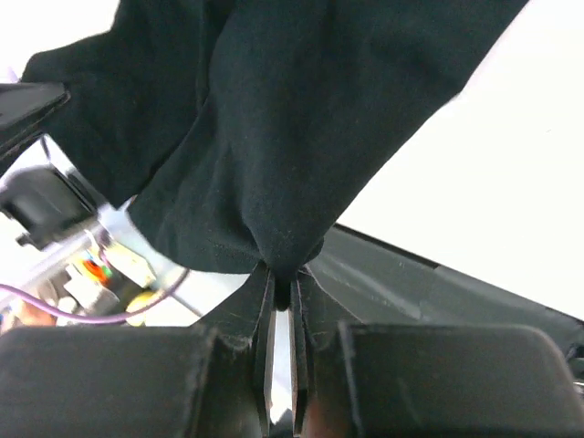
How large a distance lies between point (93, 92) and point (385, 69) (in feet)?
0.525

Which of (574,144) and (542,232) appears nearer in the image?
(574,144)

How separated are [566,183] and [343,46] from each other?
121 mm

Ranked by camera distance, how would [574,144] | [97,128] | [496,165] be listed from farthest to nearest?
1. [97,128]
2. [496,165]
3. [574,144]

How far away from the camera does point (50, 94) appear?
191mm

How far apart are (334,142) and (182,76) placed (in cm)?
9.7

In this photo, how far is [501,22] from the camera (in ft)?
0.470

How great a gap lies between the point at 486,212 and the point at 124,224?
0.626m

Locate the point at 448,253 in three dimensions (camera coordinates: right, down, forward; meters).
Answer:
(0.103, 0.023, 0.233)

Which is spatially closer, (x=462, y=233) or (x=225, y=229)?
(x=225, y=229)

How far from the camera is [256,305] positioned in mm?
90

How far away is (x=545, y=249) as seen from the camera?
19.0 centimetres

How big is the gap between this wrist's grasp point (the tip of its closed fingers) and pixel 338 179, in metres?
0.053

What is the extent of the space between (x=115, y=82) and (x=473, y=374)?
0.228 m

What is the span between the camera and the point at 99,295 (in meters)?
0.796

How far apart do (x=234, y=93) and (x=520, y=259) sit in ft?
0.600

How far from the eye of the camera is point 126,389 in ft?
0.097

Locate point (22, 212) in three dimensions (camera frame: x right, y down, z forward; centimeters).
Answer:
(-29.2, -0.6, 38.7)

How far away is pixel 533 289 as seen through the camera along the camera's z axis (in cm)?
20.9

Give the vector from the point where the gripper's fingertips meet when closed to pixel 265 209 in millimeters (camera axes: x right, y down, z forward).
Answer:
(-8, -22, 9)

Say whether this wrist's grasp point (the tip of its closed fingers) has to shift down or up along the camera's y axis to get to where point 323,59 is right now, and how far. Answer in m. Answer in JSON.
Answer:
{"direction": "up", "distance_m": 0.093}

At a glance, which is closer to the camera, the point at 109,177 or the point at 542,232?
the point at 542,232

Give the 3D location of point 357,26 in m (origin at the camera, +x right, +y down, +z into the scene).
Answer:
(0.031, -0.088, 0.163)

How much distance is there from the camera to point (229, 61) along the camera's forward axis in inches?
7.13

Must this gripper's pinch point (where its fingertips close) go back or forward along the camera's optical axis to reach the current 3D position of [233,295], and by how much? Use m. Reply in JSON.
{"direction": "back", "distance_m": 0.051}

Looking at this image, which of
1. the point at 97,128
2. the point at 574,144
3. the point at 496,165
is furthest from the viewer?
the point at 97,128

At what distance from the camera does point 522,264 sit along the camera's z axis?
0.204 meters
